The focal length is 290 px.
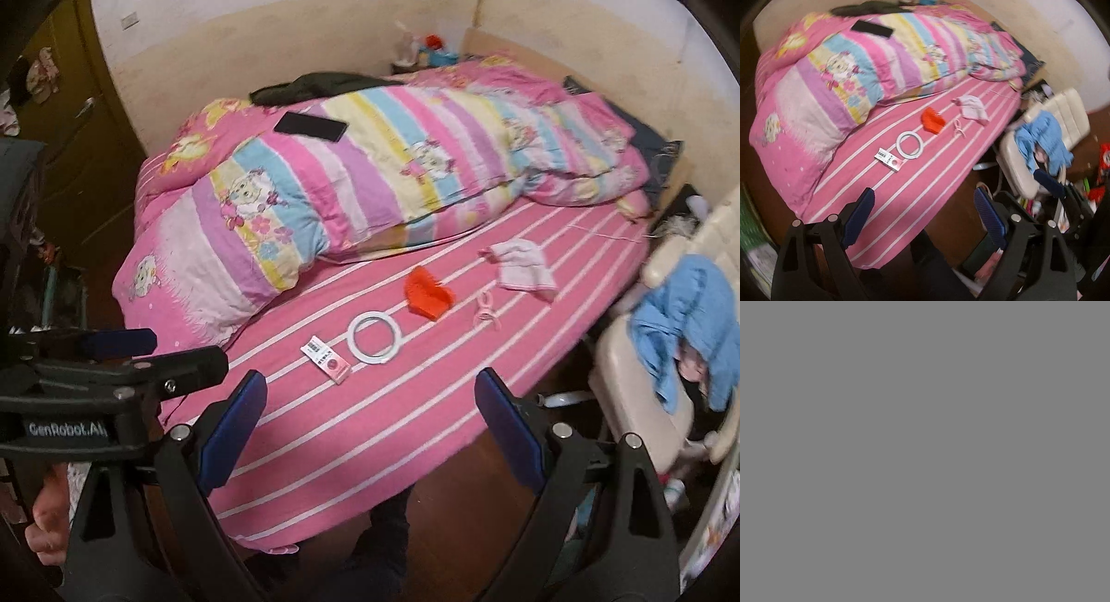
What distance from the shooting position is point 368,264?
62.3cm

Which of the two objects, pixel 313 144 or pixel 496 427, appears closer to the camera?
pixel 496 427

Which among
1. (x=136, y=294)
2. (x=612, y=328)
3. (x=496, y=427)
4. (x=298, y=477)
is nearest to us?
(x=496, y=427)

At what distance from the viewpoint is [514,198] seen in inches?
27.47

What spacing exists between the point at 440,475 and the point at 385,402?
572 mm

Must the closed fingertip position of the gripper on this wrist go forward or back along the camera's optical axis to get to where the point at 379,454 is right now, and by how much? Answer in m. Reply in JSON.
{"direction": "forward", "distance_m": 0.313}

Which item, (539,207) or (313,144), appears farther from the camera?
(539,207)

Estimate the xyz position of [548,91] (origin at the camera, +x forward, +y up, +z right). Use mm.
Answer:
(807, 885, 766)

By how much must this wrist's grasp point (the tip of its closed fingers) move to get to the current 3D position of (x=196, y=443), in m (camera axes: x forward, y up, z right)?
(-0.059, -0.011, -0.057)

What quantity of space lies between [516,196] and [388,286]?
0.472m

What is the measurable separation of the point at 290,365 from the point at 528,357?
0.474 meters

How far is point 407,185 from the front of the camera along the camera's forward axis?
1.809 feet

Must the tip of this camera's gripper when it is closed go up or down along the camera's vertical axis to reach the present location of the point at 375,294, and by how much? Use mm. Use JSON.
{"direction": "up", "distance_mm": 41}

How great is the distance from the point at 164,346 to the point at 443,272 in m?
0.597

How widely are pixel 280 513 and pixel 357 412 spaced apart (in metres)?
0.251

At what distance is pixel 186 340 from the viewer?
0.438 m

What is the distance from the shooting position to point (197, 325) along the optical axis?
0.446 m

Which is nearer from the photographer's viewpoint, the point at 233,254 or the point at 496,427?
the point at 496,427

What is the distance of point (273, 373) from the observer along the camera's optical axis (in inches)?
19.67

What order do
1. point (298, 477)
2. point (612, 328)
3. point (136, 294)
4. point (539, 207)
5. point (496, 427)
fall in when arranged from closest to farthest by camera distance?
point (496, 427) → point (298, 477) → point (136, 294) → point (612, 328) → point (539, 207)

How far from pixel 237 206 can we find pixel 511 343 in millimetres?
594

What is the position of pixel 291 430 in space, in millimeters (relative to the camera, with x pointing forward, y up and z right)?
(452, -237, -139)

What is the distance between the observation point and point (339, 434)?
0.452 meters

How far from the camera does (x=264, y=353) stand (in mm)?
514

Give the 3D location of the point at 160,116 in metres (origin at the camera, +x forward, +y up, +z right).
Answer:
(0.961, 0.955, -1.116)

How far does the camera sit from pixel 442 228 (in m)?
0.619

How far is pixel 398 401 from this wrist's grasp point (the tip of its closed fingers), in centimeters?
38.6
